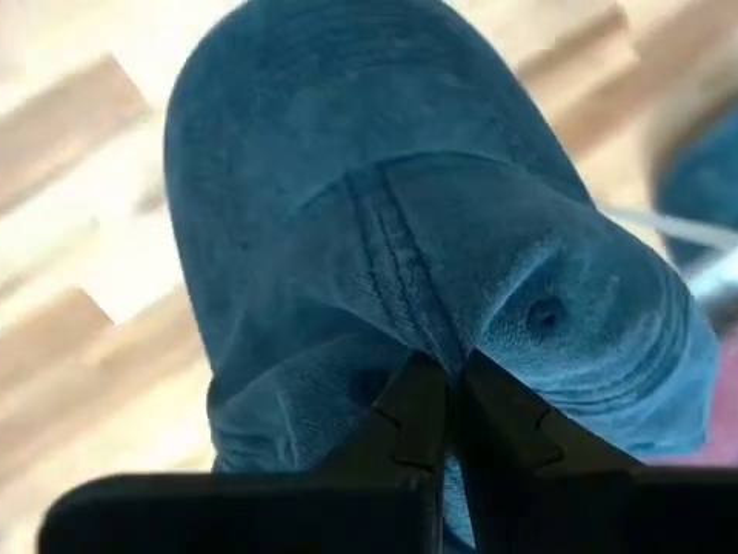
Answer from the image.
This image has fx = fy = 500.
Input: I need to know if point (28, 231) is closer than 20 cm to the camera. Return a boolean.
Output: false
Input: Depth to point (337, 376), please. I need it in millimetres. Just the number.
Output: 102
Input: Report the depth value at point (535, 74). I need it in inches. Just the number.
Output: 14.1
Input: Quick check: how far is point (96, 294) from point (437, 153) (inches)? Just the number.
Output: 10.6
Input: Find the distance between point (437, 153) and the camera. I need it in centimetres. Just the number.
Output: 13.2
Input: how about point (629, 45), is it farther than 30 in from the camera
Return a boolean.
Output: false
